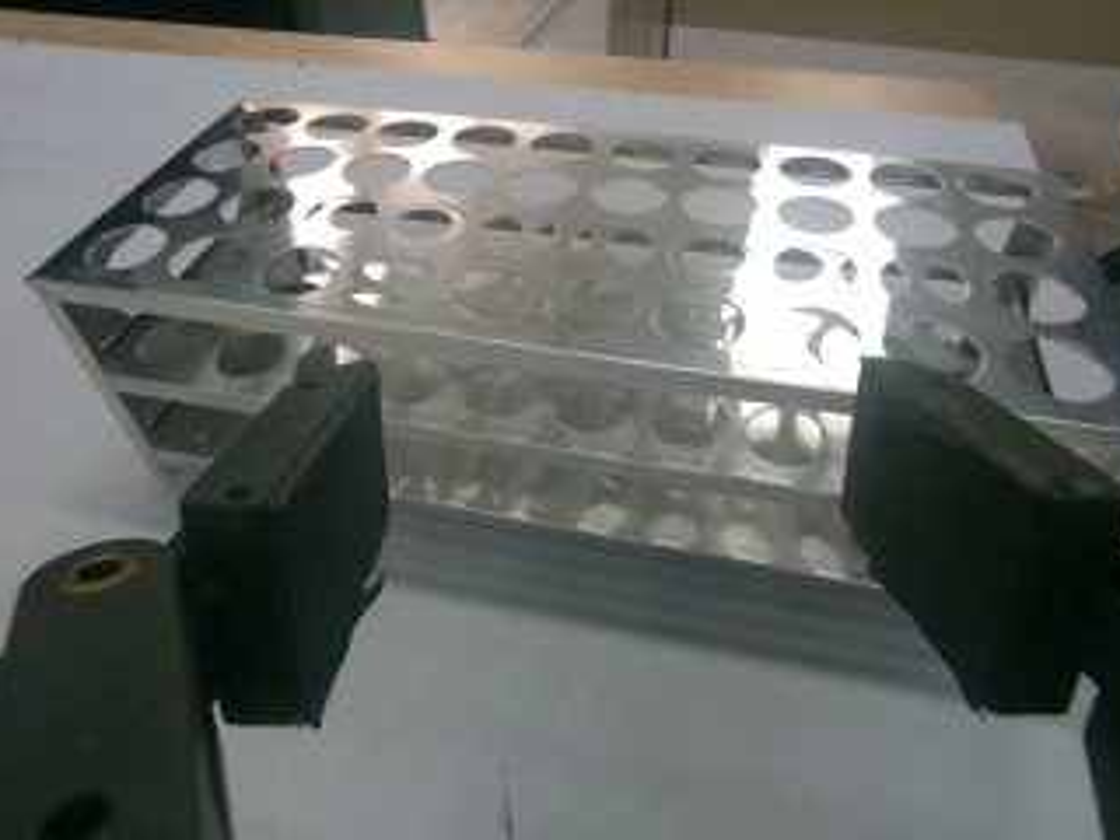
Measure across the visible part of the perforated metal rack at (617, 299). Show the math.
Actual span: about 11.3 cm
Edge pixels: (579, 531), (622, 134)
Span in pixels = sqrt((622 - 579)^2 + (531 - 134)^2) = 399 px
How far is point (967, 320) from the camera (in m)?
0.16
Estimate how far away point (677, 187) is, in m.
0.20
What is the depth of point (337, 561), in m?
0.08
